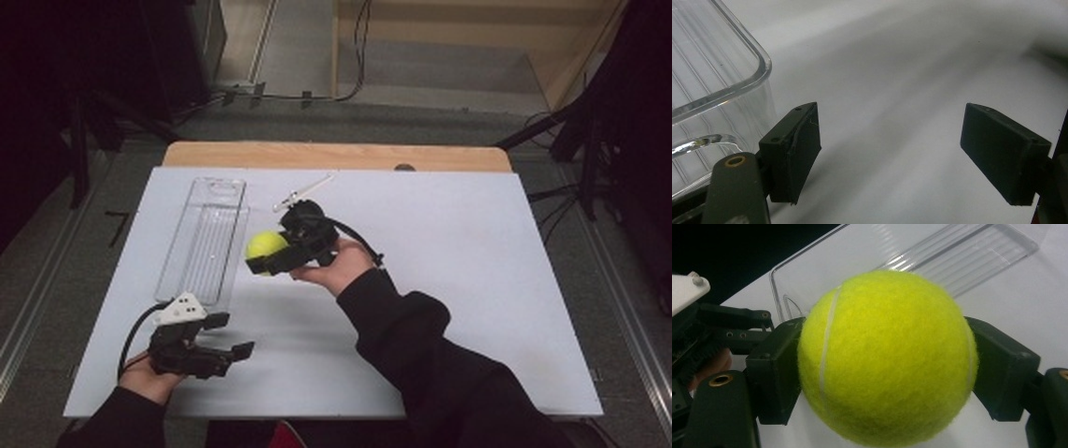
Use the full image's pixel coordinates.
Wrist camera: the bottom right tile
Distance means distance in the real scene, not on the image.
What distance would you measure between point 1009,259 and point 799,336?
0.793 ft

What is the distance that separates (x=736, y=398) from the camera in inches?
2.39

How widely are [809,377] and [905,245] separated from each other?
0.256 metres

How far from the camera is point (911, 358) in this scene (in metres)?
0.066

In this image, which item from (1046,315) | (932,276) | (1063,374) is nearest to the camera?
(1063,374)

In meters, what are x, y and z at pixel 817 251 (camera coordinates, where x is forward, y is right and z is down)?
(0.251, -0.061, -0.097)

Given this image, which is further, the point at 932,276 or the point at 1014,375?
the point at 932,276

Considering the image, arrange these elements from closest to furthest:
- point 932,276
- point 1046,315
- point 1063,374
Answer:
1. point 1063,374
2. point 1046,315
3. point 932,276

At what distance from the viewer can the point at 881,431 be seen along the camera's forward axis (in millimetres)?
70

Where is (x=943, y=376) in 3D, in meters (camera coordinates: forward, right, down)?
(0.069, 0.023, 0.013)

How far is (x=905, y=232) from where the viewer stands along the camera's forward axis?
0.965ft

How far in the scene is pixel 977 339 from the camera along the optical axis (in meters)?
0.087

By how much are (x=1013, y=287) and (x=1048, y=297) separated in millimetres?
29

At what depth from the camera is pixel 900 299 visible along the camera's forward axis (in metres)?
0.071

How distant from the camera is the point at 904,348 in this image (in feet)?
0.215

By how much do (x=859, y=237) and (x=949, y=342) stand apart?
275 millimetres

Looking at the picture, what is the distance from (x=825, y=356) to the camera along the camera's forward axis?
0.224ft

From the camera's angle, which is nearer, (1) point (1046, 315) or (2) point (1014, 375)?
(2) point (1014, 375)

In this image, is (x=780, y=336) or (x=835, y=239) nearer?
(x=780, y=336)

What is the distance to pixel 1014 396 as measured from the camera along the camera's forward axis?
0.242ft

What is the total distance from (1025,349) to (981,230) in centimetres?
13.5

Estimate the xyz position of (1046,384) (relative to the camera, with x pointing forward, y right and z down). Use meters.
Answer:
(0.065, 0.052, 0.014)

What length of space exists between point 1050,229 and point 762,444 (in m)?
0.377
